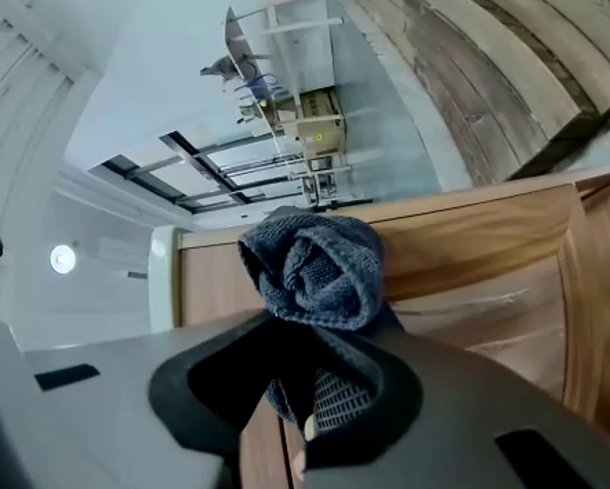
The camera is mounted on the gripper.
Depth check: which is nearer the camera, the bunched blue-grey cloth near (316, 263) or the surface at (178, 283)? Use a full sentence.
Between the bunched blue-grey cloth near (316, 263) and the surface at (178, 283), the one that comes first in depth is the bunched blue-grey cloth near (316, 263).
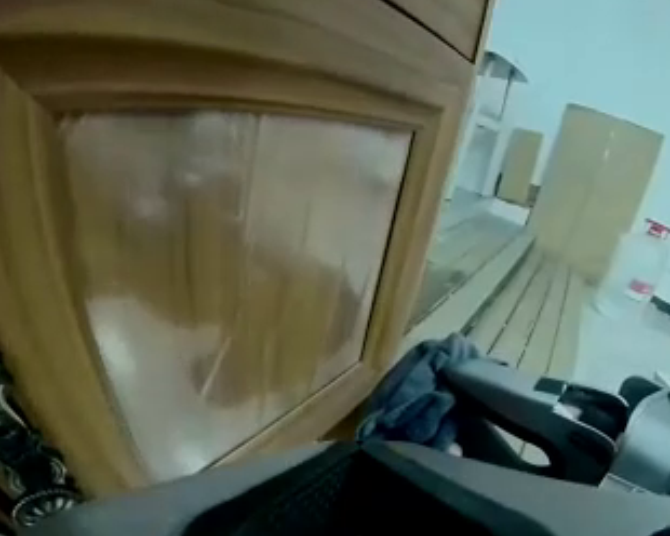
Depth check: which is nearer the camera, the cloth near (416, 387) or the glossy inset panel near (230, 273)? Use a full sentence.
Between the cloth near (416, 387) and the glossy inset panel near (230, 273), the one that comes first in depth is the glossy inset panel.
